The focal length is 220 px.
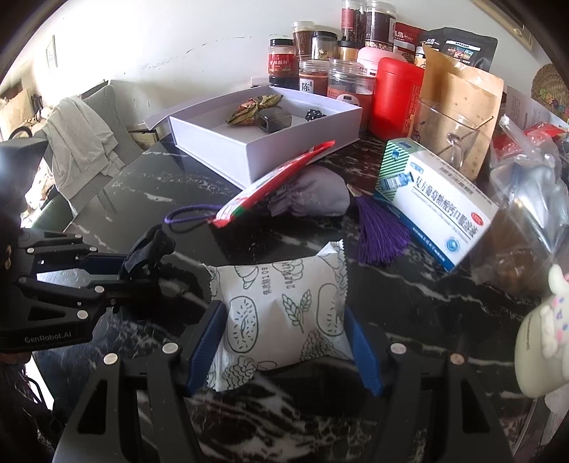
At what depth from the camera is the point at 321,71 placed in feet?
1.047

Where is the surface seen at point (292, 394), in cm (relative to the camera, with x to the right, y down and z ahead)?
(0.6, 9.4, 11.6)

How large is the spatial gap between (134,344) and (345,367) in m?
0.158

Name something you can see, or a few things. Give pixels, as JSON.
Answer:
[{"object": "white plastered wall", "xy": [178, 39]}, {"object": "grey chair", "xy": [103, 103]}, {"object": "woven straw mat", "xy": [549, 89]}]

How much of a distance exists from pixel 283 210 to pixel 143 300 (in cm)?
14.5

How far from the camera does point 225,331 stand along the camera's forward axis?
10.4cm

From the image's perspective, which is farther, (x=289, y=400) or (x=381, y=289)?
(x=381, y=289)

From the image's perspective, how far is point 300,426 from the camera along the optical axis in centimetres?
10.2

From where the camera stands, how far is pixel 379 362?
0.068 metres

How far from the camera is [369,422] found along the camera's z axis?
0.099 m

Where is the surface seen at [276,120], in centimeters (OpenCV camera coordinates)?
(-1.1, -19.6, 30.1)

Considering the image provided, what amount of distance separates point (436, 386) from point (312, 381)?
0.084 metres

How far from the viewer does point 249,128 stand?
342mm

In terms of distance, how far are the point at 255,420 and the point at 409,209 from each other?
0.218m

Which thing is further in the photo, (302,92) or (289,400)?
(302,92)

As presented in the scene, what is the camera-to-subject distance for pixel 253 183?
0.207m

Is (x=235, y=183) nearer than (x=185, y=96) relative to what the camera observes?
Yes

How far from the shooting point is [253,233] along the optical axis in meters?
0.198
